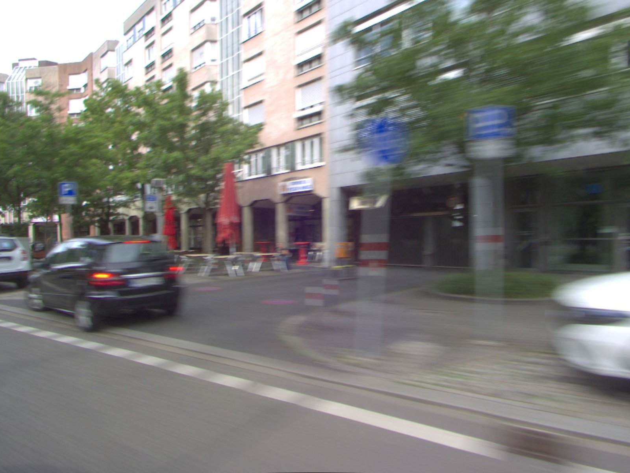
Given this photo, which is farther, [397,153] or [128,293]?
[128,293]

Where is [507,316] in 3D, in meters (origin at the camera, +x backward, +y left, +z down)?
(-7.34, -3.65, 1.45)

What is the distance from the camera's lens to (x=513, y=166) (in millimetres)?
11459

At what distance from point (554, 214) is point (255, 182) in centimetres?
1529

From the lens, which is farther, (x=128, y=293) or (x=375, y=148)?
(x=128, y=293)

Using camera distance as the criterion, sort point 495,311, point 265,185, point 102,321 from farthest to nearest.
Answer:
point 265,185 > point 495,311 > point 102,321

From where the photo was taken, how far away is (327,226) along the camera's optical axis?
62.7 feet

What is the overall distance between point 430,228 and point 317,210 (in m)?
7.53

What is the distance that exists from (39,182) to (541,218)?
22607 mm

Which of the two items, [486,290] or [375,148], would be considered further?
[486,290]

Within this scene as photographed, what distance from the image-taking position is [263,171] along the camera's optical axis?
2339 centimetres

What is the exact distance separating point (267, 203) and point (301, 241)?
123 inches

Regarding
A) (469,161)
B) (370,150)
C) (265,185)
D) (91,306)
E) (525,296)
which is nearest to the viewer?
(370,150)

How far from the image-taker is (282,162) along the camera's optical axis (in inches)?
856

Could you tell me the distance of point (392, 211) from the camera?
2194cm

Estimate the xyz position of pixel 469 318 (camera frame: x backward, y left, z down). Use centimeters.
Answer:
(-716, -287, 145)

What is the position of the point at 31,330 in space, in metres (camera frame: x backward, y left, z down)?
(-6.67, 4.93, 1.56)

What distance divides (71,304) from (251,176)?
1763cm

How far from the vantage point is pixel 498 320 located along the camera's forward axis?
6957 mm

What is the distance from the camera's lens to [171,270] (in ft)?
24.2

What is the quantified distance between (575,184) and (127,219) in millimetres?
34988

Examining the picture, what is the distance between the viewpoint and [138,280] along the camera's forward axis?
682 cm

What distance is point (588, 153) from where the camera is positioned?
38.3ft
